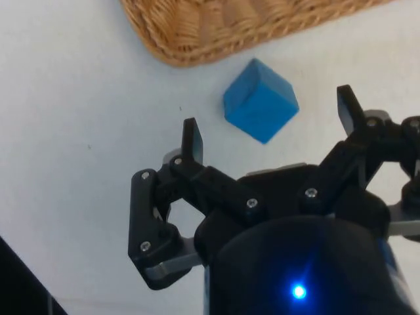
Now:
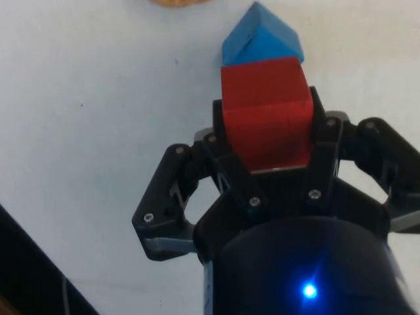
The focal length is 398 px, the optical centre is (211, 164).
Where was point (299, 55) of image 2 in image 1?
[294, 106]
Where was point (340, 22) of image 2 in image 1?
[330, 75]
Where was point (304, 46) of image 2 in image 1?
[298, 96]
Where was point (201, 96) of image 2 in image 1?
[204, 141]
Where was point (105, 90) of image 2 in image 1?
[114, 136]
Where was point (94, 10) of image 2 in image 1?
[107, 66]
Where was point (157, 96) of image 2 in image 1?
[163, 141]
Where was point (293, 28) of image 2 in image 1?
[288, 80]
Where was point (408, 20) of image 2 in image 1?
[392, 72]
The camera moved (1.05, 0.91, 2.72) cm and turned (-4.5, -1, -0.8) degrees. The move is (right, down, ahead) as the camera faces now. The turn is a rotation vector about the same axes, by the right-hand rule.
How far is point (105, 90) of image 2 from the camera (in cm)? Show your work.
Match in image 1: (114, 136)
Lens distortion: small
With the camera's turn undone = (114, 136) rotated by (4.5, 1, 0.8) degrees = (121, 103)
Parallax in x = 121 - 105 = 16 px
Pixels from centre = 121 - 211 = -90 px
Depth = (focal length · move right - pixels from centre · move ahead) / parallax = (398 · 1.05 - (-90) · 2.72) / 16 = (417.9 - (-244.8)) / 16 = 662.7 / 16 = 41.4 cm
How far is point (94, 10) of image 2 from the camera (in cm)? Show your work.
Match in image 1: (107, 66)
Lens distortion: small
With the camera's turn undone = (107, 66) rotated by (4.5, 1, 0.8) degrees = (114, 31)
Parallax in y = 31 - 10 = 21 px
Pixels from centre = 31 - 164 = -133 px
Depth = (focal length · move down - pixels from centre · move ahead) / parallax = (398 · 0.91 - (-133) · 2.72) / 21 = (362.18 - (-361.76)) / 21 = 723.94 / 21 = 34.5 cm
